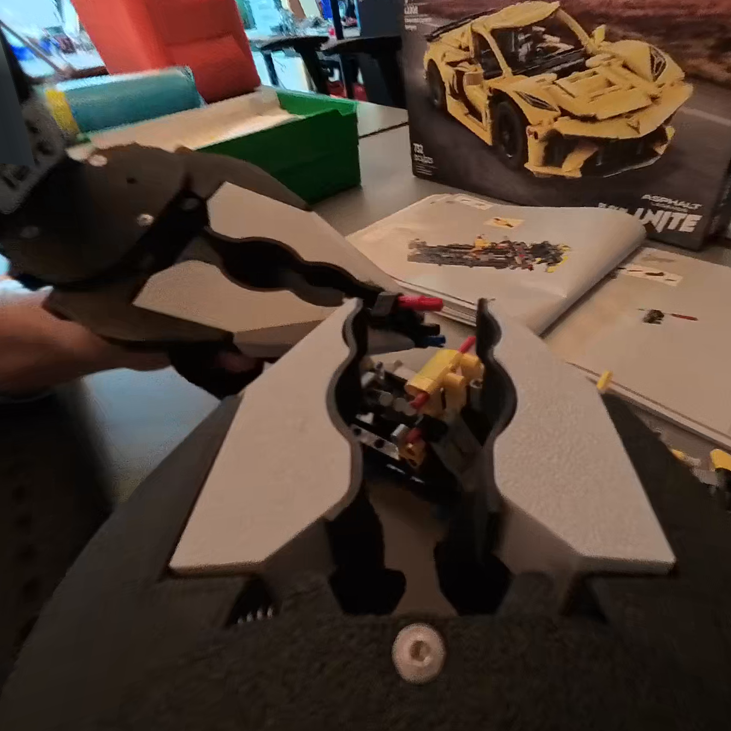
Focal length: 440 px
From the lens, pixel (248, 143) is about 49.4 centimetres away.
For pixel (438, 476) versus pixel (587, 513), closer to the camera is pixel (587, 513).
The distance from the camera to pixel (381, 408) is 25.3 centimetres.
Between pixel (435, 515) and pixel (672, 609), the one that lies farther from the camera is pixel (435, 515).
The z-distance from the camera to pixel (560, 442) is 7.8 centimetres.
The straight-line distance between pixel (435, 515) and pixel (381, 408) is 6.5 centimetres.
Going straight from pixel (438, 476) to pixel (587, 513) covers 15.2 centimetres.
The actual distance between pixel (560, 442) and pixel (248, 143) is close to 51.4 centimetres.
